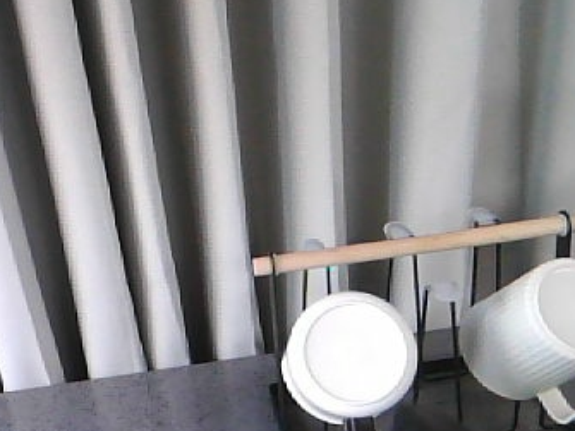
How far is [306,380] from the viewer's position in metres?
0.58

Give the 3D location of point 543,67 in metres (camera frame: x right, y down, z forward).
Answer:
(0.221, -0.128, 0.780)

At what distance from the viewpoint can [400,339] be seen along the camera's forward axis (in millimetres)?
587

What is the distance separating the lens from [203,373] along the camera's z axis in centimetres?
80.1

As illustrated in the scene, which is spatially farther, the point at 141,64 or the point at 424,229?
the point at 424,229

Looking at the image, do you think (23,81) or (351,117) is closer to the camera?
(23,81)

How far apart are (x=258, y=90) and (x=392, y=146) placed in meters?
0.13

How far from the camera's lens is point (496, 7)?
0.72m

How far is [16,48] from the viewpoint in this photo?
0.69 metres

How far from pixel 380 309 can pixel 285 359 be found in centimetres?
8.4

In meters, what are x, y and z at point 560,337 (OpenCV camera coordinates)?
(0.182, 0.083, 0.593)

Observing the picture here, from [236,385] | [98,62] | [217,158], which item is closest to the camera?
[98,62]

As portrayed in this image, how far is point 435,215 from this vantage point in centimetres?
78.9

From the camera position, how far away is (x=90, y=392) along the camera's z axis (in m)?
0.78

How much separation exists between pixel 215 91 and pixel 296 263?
0.16 meters

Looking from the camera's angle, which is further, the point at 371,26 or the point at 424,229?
the point at 424,229

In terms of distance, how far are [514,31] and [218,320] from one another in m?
0.37

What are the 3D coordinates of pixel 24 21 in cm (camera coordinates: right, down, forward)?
(-20.3, -15.1, 64.2)

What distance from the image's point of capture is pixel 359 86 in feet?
2.50

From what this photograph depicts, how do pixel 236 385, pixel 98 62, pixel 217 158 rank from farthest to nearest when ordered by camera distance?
pixel 236 385
pixel 217 158
pixel 98 62

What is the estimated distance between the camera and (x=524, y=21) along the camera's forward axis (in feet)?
2.52

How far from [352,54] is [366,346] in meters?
0.28
